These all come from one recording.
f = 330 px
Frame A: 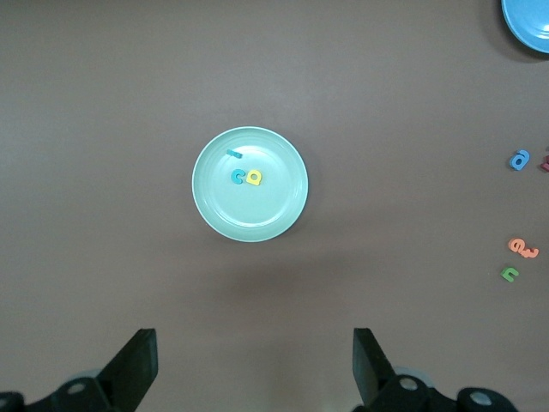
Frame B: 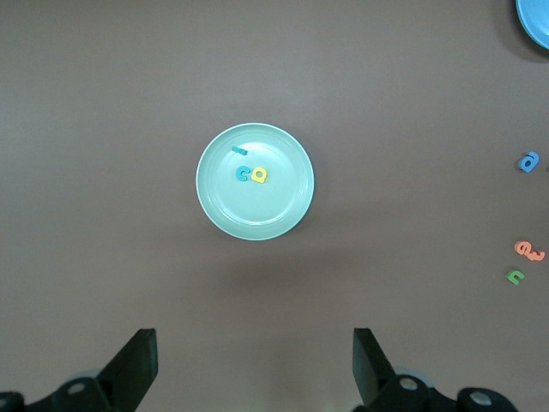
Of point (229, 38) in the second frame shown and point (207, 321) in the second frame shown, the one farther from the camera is point (207, 321) in the second frame shown.
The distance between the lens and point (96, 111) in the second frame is 22.0 in.
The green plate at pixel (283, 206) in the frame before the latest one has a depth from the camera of 23.1 in.
